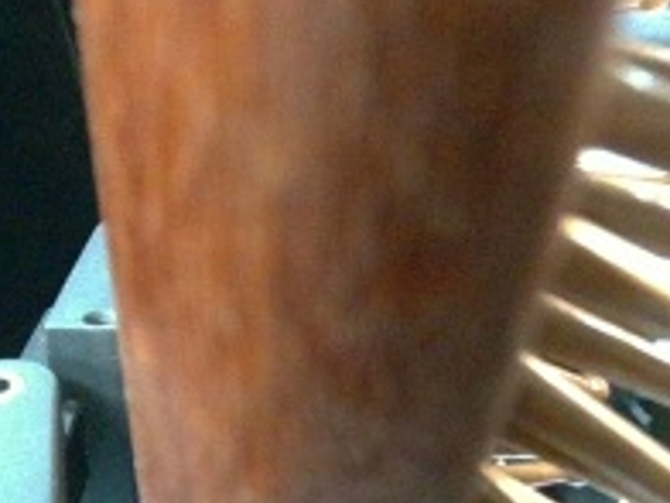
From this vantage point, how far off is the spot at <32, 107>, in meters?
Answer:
Around 1.145 meters.
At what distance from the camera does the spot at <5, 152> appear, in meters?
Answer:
Around 1.128 meters.
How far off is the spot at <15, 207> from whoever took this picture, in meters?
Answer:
Around 1.159 meters.
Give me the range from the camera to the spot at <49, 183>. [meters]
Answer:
Around 1.190 meters.
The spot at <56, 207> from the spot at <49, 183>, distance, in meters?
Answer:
Around 0.043 meters.
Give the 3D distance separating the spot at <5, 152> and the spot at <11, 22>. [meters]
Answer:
Around 0.196 meters.
